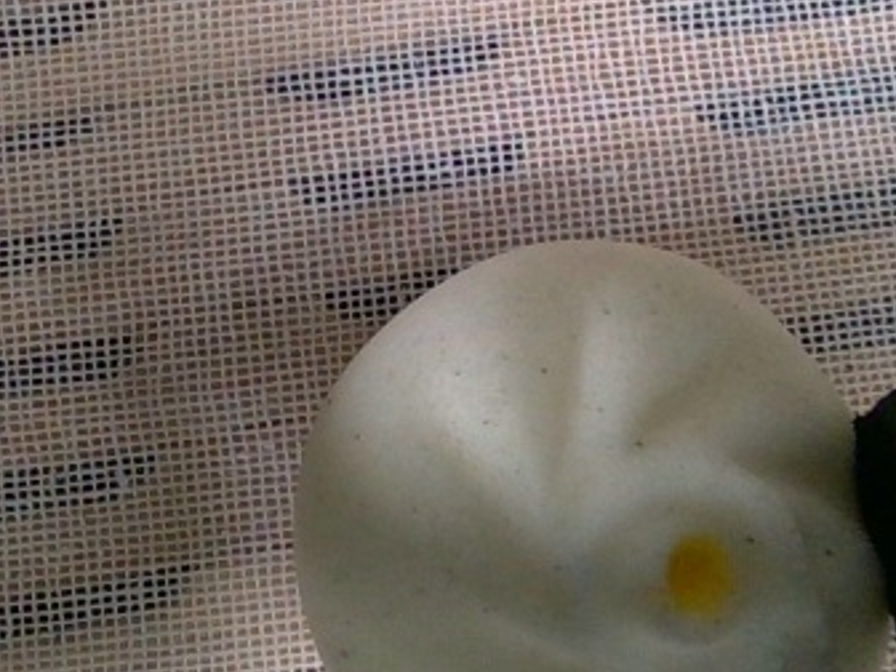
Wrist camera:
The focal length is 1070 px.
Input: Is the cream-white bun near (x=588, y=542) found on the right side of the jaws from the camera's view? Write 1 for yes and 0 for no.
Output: 1
